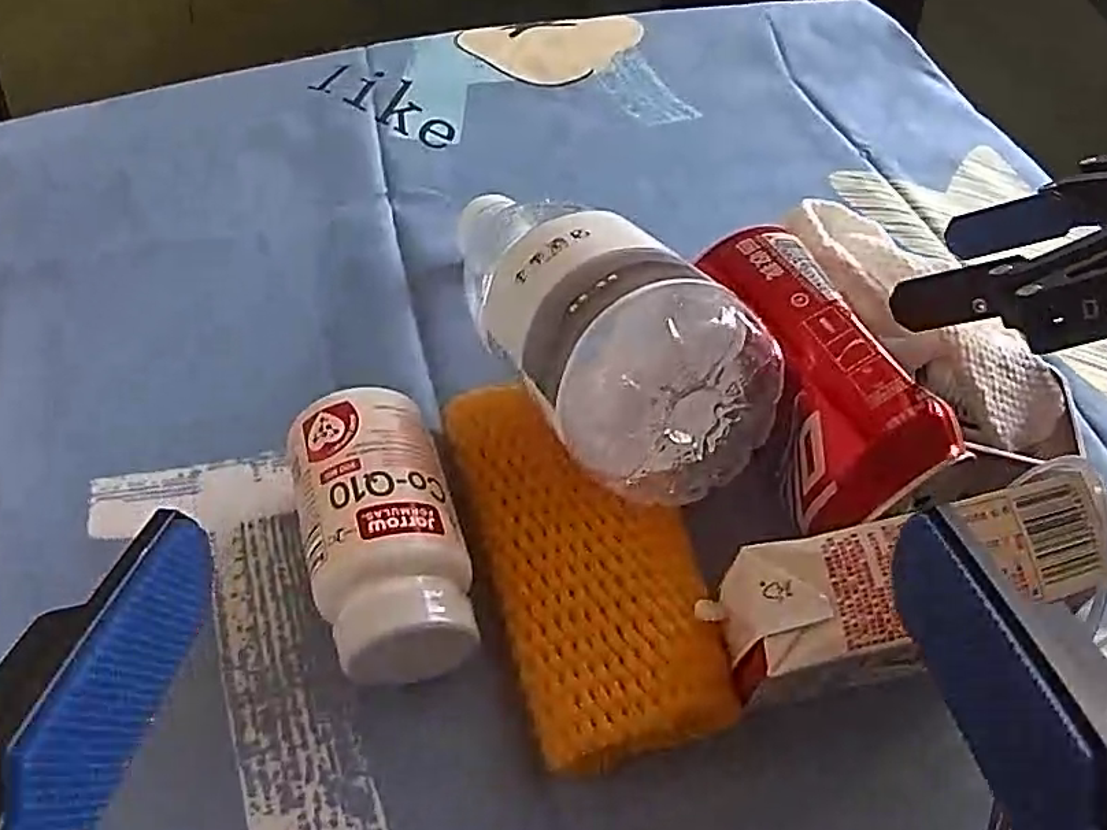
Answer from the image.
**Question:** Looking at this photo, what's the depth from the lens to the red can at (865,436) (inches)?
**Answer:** 9.0in.

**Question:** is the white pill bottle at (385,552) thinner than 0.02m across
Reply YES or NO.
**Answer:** NO.

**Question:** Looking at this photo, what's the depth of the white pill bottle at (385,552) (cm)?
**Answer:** 21.7cm.

